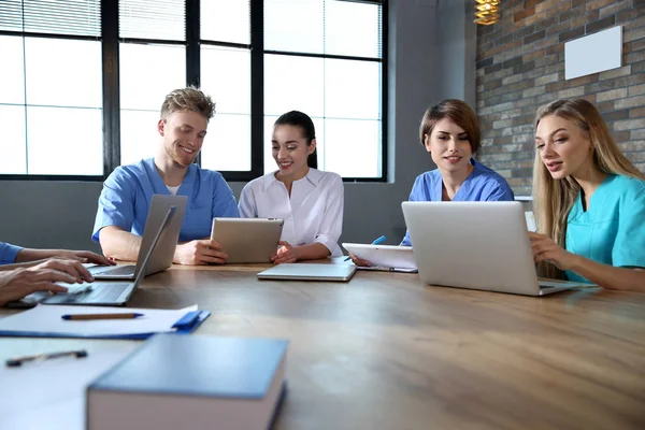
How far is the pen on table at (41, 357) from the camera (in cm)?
72.6
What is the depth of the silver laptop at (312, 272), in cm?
165.6
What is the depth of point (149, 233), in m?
1.584
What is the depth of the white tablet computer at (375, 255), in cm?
178.8
